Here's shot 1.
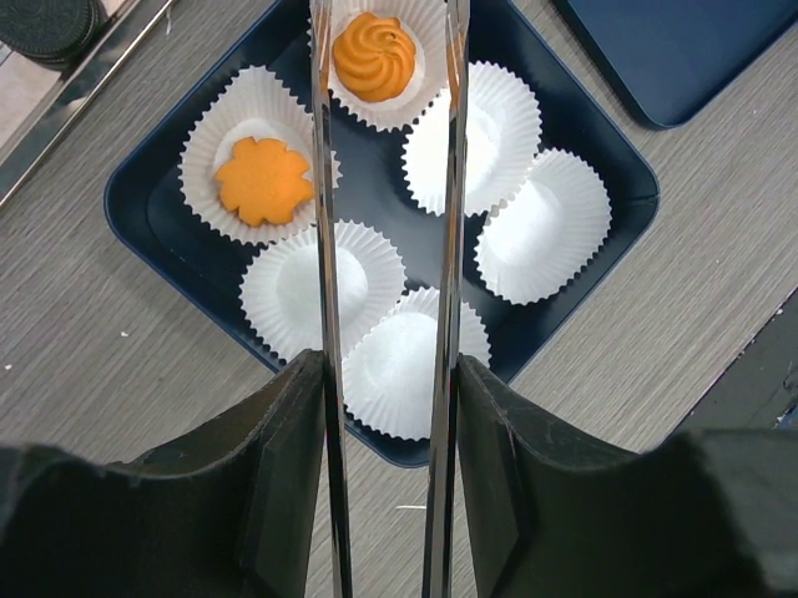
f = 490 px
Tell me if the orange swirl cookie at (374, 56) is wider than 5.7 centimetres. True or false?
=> False.
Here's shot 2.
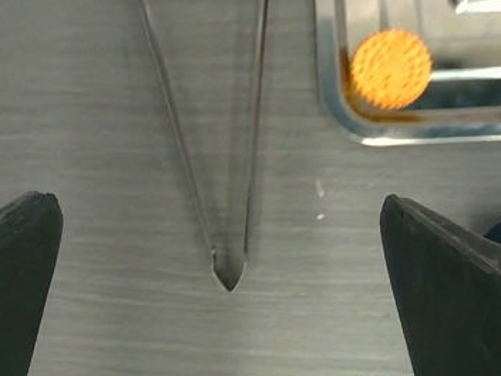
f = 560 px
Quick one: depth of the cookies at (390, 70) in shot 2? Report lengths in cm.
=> Depth: 34.3 centimetres.
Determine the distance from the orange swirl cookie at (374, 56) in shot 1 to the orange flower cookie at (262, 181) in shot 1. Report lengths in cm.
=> Looks like 8.2 centimetres.
